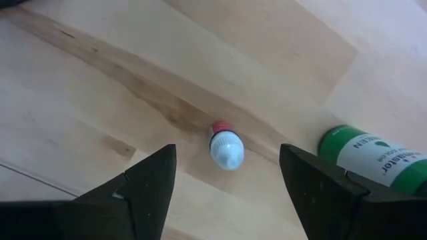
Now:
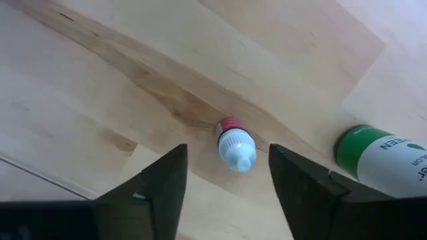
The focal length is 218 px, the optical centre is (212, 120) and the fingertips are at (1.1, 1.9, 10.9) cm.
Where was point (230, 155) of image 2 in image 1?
[220, 155]
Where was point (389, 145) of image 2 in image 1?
[360, 144]
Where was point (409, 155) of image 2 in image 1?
[376, 152]
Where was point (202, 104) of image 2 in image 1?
[194, 110]
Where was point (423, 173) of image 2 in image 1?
[386, 168]
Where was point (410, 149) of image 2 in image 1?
[377, 146]
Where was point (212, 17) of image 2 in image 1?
[200, 31]
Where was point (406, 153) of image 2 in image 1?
[374, 151]
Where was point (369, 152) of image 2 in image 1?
[345, 150]
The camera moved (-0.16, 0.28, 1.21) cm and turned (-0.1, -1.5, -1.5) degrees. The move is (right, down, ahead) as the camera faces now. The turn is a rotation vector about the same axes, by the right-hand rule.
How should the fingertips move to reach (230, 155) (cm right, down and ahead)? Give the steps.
In image 1: (220, 155)
Lens distortion: small
Without the rotation = (220, 155) rotated by (0.1, 1.5, 1.5) degrees = (225, 155)
Parallax in x = 225 − 230 = -5 px, too small to triangulate
Depth by eye ≈ 9.7 cm
Right of the camera = (x − centre x) × depth ÷ focal length = (230 − 212) × 9.7 ÷ 218 = 0.8 cm
Down from the camera = (y − centre y) × depth ÷ focal length = (155 − 120) × 9.7 ÷ 218 = 1.6 cm
From the fingertips = (right, down, depth) − fingertips = (0.8, 1.6, 9.7) − (1.1, 1.9, 10.9) = (-0.3, -0.3, -1.2) cm
Between the fingers? yes
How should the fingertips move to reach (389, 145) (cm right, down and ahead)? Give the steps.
In image 1: (360, 144)
Lens distortion: small
Without the rotation = (360, 144) rotated by (0.1, 1.5, 1.5) degrees = (368, 148)
Parallax in x = 368 − 389 = -21 px
Pixels from centre = 368 − 212 = 156 px
Depth = (focal length × move right − pixels from centre × move ahead) ÷ parallax = (218 × (-0.16) − 156 × 1.21) ÷ (-21) = (-34.88 − 188.76) ÷ (-21) = -223.64 ÷ (-21) = 10.6 cm
Right of the camera = (x − centre x) × depth ÷ focal length = (389 − 212) × 10.6 ÷ 218 = 8.6 cm
Down from the camera = (y − centre y) × depth ÷ focal length = (145 − 120) × 10.6 ÷ 218 = 1.2 cm
From the fingertips = (right, down, depth) − fingertips = (8.6, 1.2, 10.6) − (1.1, 1.9, 10.9) = (7.5, -0.7, -0.3) cm
Between the fingers? no
